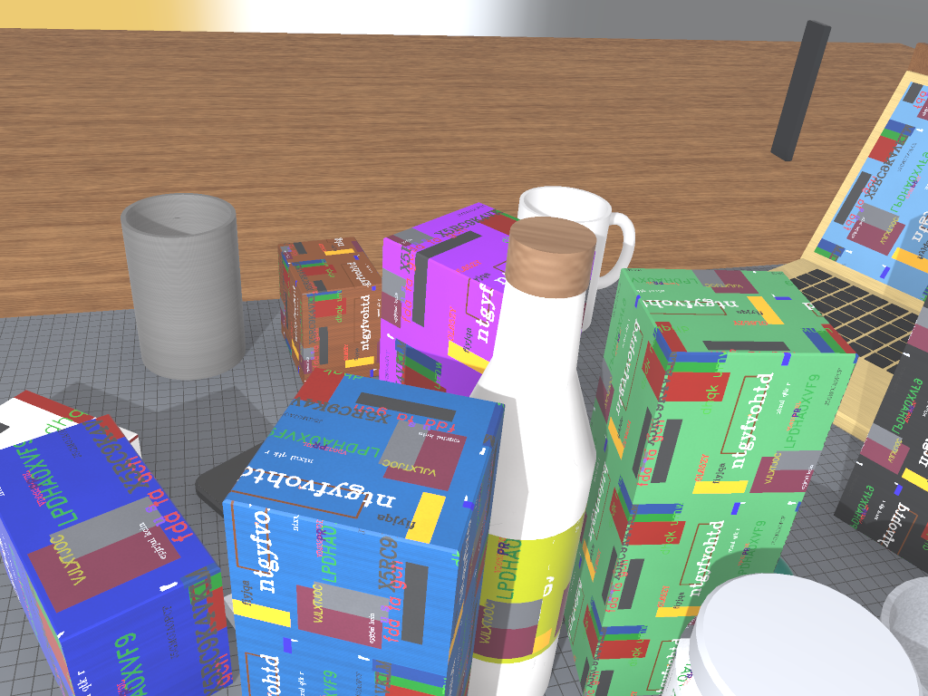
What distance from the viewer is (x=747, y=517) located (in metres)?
0.343

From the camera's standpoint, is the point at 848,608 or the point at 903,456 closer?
the point at 848,608

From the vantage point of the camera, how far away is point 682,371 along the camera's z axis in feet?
0.981

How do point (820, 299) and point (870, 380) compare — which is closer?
point (870, 380)

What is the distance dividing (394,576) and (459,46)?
189.72 inches

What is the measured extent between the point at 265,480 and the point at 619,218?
1.611 ft

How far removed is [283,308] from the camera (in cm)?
62.8

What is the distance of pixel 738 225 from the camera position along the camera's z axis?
285.1cm

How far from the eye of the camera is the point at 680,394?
0.305 metres

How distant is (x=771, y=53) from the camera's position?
523.5 centimetres

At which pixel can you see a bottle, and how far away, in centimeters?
(535, 457), 31.0 centimeters

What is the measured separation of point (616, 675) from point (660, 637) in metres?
0.031

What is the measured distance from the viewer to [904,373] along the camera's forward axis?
46.1cm

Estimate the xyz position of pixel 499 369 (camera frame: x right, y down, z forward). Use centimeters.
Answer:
(1.3, 0.8, 30.9)

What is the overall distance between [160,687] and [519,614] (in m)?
0.158

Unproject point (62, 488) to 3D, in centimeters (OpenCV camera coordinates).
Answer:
(-18.3, 6.4, 38.2)

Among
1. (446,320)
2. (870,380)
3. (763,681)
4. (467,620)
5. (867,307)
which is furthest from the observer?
(867,307)

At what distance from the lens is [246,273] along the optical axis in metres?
2.292
